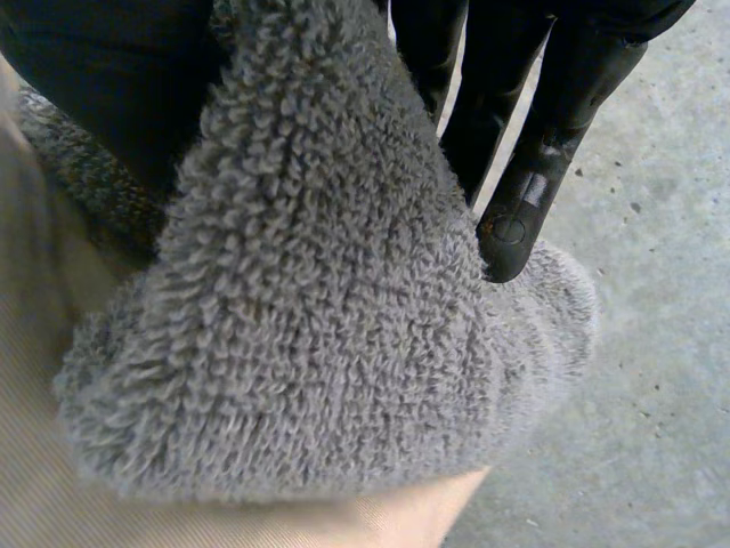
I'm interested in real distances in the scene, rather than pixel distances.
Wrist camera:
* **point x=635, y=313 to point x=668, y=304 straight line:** 3.6 centimeters
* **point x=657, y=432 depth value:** 56.4 centimeters
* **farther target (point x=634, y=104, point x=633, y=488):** point x=633, y=488
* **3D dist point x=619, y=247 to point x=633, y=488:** 33.1 centimeters
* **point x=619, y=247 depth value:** 51.8 centimeters
